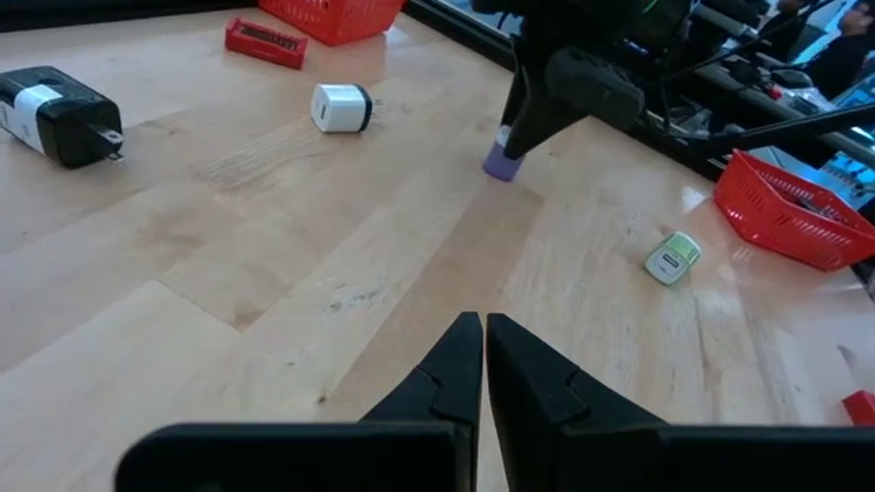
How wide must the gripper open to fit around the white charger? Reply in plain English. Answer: The white charger is approximately 4.4 centimetres in width.
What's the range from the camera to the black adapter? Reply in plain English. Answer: The black adapter appears at a camera distance of 19.8 centimetres.
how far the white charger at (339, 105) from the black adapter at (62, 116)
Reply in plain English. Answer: The 3D distance between the white charger and the black adapter comes to 15.5 centimetres.
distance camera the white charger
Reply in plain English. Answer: The range from the camera to the white charger is 30.9 centimetres.
